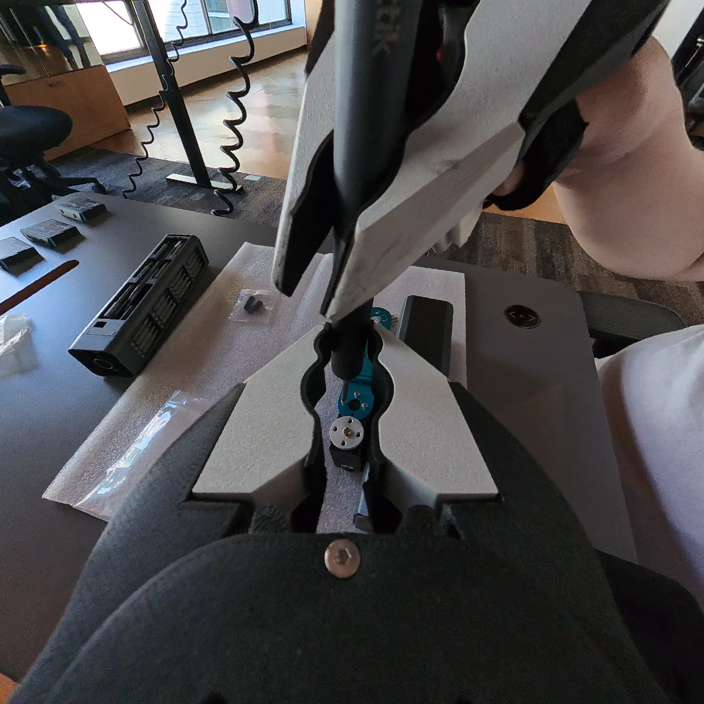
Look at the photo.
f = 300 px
Q: depth of pixel (91, 446)
A rough figure will do.
A: 22 cm.
Q: Give the depth of pixel (260, 195) relative to the camera. A rough figure will do.
A: 199 cm.
Q: Estimate the distance from the camera to pixel (507, 109). A rough figure will do.
A: 7 cm.
Q: How much distance lies between pixel (455, 292) and pixel (507, 109), point to point? A rough figure will do.
A: 28 cm.
Q: How far from the camera would you say pixel (215, 271) is? A rough figure will do.
A: 35 cm.
Q: Give me the depth of pixel (646, 214). A rough figure will do.
A: 20 cm.
Q: How far away does pixel (455, 292) sit from the point where this was shot? A rough figure will do.
A: 33 cm.
